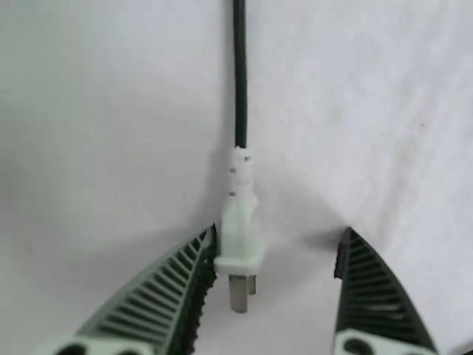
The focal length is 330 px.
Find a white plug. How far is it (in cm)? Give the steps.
Pixel: (242, 247)
Edge pixels: (220, 227), (258, 233)
Apparent span = √((258 - 220)² + (233 - 227)²) = 38 px
Actual span ≈ 1.4 cm
Depth = focal length · actual span / apparent span = 330 · 1.4 / 38 = 12.2 cm
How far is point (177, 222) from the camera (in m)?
0.133
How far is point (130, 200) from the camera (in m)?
0.131
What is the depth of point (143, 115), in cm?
11.5
